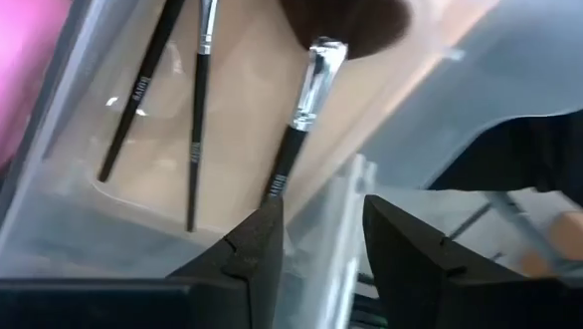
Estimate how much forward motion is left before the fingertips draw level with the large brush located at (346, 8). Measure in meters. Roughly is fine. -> Around 0.05 meters.
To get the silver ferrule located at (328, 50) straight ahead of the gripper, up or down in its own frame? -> Up.
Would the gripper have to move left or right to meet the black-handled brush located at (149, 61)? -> Left.
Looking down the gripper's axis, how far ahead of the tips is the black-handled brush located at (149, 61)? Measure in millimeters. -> Around 45 millimeters.
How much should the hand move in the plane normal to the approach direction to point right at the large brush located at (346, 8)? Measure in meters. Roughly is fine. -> 0.01 meters right; 0.07 meters up.
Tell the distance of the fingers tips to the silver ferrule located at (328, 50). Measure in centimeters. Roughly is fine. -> Around 7 centimeters.
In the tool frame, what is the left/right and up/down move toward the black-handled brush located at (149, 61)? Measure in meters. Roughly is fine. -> 0.07 meters left; 0.05 meters up.
